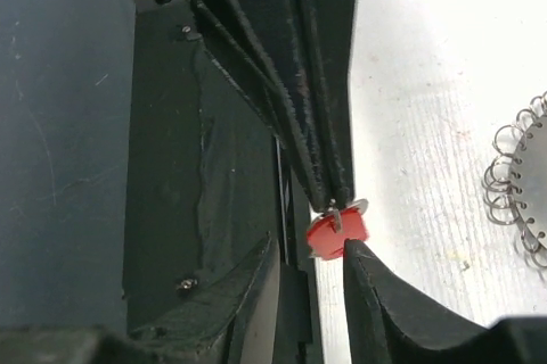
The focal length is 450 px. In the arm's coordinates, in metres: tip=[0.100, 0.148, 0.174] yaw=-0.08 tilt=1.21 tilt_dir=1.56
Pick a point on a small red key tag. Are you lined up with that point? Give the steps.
Small red key tag: pixel (341, 225)
Going straight down, the gripper lands at: (309, 249)
Gap right in the picture ≈ 0.010 m
Gap up in the picture ≈ 0.007 m
Picture right, in the arm's axes = (cos(yaw), sin(yaw)) = (cos(-0.08), sin(-0.08)) = (0.997, -0.080)
Picture up, in the arm's axes = (-sin(yaw), cos(yaw)) = (0.080, 0.997)
Move = gap right × picture right + gap up × picture up = 0.010 × (0.997, -0.080) + 0.007 × (0.080, 0.997) = (0.011, 0.006) m
Target = tip + move = (0.100, 0.148) + (0.011, 0.006) = (0.111, 0.154) m
Length of the move = √(0.011² + 0.006²) = 0.013 m
Lined up (within 0.02 m)? 0.013 < 0.02, so yes
